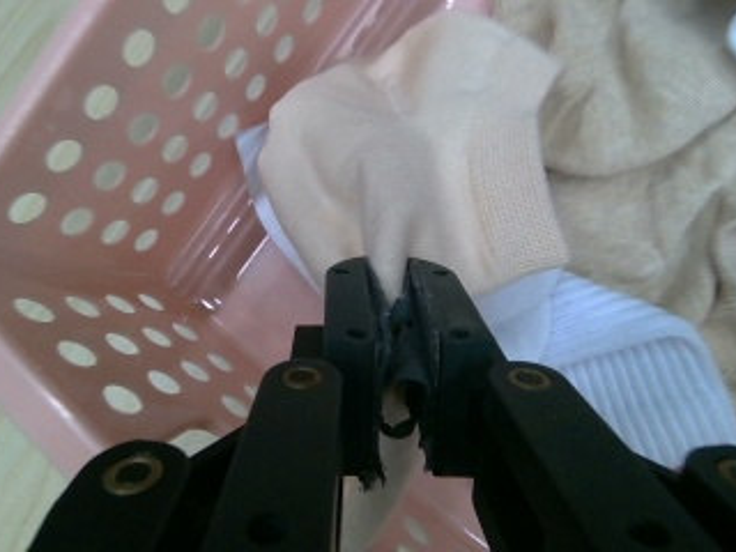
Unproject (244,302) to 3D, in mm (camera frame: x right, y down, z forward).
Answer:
(-43, 9, 174)

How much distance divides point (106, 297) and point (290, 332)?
59 millimetres

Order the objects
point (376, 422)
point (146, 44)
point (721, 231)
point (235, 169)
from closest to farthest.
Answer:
point (376, 422) < point (146, 44) < point (721, 231) < point (235, 169)

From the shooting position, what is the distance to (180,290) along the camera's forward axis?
17.3 cm

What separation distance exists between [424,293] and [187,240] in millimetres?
107

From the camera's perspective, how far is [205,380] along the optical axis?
5.43 inches

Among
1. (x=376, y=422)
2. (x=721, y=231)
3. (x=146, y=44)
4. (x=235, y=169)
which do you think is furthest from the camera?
(x=235, y=169)

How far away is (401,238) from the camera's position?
0.392 feet

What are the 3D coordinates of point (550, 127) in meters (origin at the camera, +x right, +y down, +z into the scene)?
(0.054, -0.044, 0.149)

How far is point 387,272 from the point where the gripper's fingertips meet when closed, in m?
0.009

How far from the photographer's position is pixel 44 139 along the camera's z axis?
0.106 m

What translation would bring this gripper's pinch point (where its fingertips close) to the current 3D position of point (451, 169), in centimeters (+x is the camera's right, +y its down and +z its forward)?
(1.6, -3.3, 0.8)

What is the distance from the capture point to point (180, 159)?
5.78 inches

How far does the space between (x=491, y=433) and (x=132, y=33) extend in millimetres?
110

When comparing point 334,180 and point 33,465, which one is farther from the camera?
point 33,465

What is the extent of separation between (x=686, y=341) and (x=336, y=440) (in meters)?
0.115

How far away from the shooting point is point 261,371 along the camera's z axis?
0.168m

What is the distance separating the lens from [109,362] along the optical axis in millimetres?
114

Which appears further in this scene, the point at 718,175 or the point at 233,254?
the point at 233,254

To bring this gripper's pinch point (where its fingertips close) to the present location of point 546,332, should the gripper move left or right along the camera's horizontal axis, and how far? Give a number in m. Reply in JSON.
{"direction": "right", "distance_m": 0.046}

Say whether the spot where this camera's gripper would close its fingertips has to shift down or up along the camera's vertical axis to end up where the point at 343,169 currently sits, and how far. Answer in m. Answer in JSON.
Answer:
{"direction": "up", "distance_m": 0.035}

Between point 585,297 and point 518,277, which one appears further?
point 585,297

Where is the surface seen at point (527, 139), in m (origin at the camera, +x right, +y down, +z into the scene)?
(0.038, -0.033, 0.122)

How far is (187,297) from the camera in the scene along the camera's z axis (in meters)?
0.173

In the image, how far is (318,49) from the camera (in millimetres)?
167

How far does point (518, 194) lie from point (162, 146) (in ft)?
0.316

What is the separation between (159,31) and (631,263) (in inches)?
5.56
